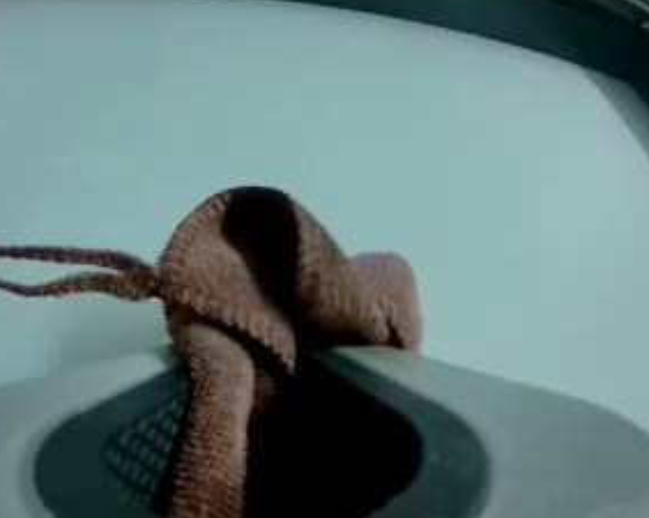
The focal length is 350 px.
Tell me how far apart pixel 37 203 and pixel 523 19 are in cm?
41.8

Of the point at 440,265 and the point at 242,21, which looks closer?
the point at 440,265

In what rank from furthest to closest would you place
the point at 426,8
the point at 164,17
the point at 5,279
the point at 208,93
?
the point at 426,8 → the point at 164,17 → the point at 208,93 → the point at 5,279

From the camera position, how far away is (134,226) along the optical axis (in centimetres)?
12.8

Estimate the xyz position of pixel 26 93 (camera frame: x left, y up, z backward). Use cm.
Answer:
(16.8, 8.4, -13.7)

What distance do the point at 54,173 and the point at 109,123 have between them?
39 millimetres

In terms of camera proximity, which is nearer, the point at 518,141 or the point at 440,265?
the point at 440,265

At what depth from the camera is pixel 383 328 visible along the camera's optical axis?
0.108 m

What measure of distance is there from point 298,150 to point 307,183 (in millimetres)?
20

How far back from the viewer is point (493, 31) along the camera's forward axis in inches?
11.26

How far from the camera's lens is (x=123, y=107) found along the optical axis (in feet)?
0.495

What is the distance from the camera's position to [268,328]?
0.311 ft

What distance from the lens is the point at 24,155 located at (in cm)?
12.3

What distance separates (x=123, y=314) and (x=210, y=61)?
15.8 cm

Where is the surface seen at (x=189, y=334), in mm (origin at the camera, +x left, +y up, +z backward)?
(34, -21, -89)

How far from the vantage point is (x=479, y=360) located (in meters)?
0.144

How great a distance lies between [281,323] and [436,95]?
0.197 metres

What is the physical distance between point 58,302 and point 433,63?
285 millimetres

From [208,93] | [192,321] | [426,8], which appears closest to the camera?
[192,321]

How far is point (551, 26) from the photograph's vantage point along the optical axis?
0.281 metres

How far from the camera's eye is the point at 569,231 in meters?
0.190

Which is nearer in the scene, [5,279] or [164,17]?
[5,279]

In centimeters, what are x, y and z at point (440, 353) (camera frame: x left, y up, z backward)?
(-4.6, -3.8, -14.1)
